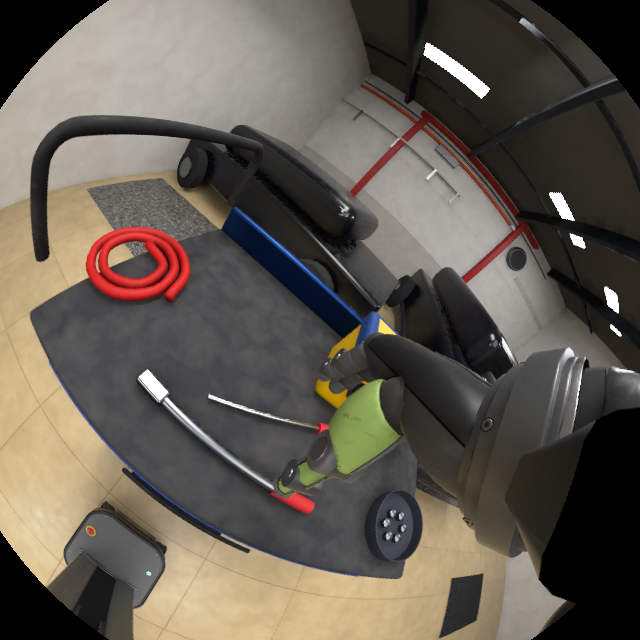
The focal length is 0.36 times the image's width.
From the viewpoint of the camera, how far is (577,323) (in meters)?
3.81

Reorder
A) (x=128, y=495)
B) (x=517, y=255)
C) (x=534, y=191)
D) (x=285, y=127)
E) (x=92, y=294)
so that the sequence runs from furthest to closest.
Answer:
(x=517, y=255)
(x=285, y=127)
(x=534, y=191)
(x=128, y=495)
(x=92, y=294)

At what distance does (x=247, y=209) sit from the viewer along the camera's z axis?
2.27 m

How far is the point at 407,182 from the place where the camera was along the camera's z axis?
192.04 inches

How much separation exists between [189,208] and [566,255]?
7453 millimetres

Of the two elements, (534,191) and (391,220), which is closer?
(534,191)

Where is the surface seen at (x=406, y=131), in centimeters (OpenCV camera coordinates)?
(218.6, -476.4, 417.6)

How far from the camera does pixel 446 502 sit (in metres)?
1.95

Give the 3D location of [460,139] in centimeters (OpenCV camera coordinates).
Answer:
(354.8, -455.9, 378.8)

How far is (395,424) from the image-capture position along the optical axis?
0.256 feet

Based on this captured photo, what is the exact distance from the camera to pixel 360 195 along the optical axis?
17.705ft

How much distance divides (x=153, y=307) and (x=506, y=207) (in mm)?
7171

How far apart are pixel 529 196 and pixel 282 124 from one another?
18.609 feet

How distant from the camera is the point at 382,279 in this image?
261.9cm

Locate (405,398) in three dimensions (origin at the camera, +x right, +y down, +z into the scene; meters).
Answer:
(0.030, 0.028, 0.075)

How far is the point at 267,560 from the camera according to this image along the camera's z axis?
79.2cm

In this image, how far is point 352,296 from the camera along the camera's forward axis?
6.842 feet

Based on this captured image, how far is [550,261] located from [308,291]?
7.62 metres

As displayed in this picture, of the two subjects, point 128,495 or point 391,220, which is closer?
point 128,495

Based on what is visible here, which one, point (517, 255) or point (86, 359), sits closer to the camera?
point (86, 359)

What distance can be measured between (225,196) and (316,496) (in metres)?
2.94

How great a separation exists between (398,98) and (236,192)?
258.96 inches

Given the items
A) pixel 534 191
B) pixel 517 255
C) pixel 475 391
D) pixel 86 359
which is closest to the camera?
pixel 475 391
